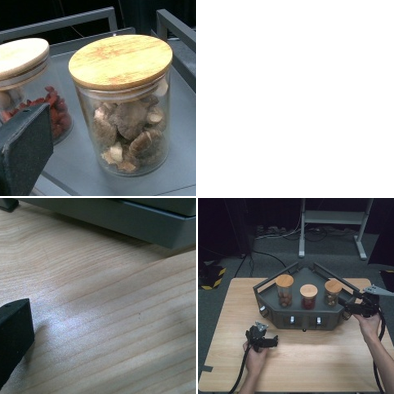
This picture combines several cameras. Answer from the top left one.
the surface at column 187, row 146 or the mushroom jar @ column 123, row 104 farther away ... The surface at column 187, row 146.
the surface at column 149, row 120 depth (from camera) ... 14.0 cm.
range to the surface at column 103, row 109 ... 13.5 cm.
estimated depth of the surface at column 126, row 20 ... 148.1 cm.
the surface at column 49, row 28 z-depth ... 35.8 cm.
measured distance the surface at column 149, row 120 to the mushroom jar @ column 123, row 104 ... 2.4 cm.
